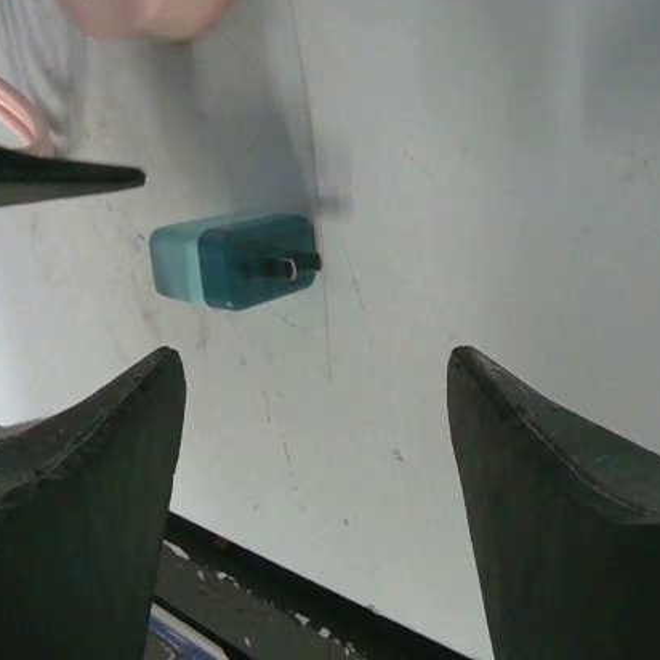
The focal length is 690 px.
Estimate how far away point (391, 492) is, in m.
0.25
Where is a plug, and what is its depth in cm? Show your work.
Pixel: (226, 260)
Endpoints: (151, 265), (319, 259)
Size in pixels = sqrt((319 - 151)^2 + (265 - 259)^2) = 168 px
Actual size ≈ 5.9 cm
Distance = focal length * actual size / size in pixels = 690 * 5.9 / 168 = 24.2 cm
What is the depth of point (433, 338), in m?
0.22
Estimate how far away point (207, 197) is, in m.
0.28
